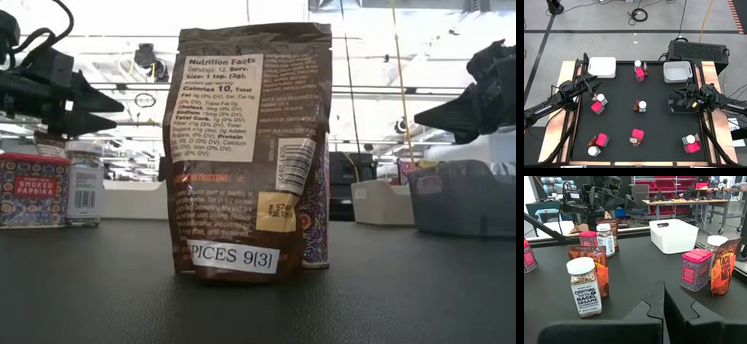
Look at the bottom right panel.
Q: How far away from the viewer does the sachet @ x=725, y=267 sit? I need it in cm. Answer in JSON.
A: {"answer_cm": 31.9}
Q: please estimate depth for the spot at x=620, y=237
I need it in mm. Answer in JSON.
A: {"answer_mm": 748}
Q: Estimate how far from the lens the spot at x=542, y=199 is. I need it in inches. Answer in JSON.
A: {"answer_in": 129.9}
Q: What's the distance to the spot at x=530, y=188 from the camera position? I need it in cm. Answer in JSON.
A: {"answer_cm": 357.5}
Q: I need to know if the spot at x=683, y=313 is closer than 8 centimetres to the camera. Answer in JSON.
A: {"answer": true}
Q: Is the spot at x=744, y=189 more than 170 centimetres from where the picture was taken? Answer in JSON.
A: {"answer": true}
